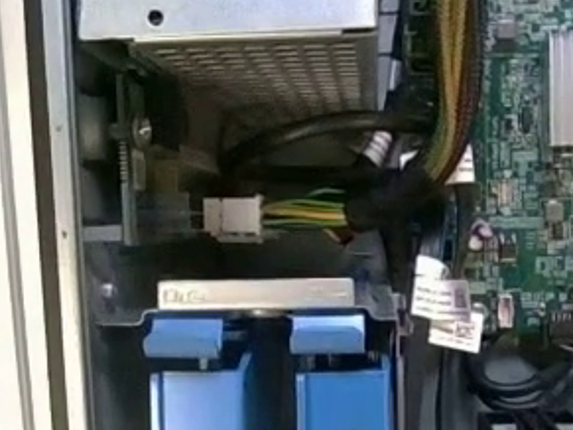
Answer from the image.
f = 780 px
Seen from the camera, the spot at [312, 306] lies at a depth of 174 millimeters.
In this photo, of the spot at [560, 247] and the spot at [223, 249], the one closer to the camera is the spot at [223, 249].
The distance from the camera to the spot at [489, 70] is 305 millimeters.
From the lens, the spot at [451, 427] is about 307 millimeters away.
